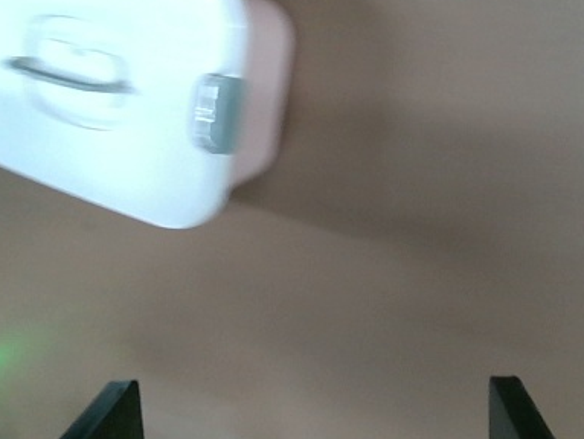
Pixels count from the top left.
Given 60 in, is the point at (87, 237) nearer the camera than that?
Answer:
Yes.
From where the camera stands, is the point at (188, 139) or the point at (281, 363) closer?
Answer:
The point at (188, 139).
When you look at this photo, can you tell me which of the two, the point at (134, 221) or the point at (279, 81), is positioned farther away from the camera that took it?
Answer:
The point at (134, 221).
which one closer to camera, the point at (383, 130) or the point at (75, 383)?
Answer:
The point at (383, 130).
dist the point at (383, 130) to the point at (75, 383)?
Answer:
24 in.
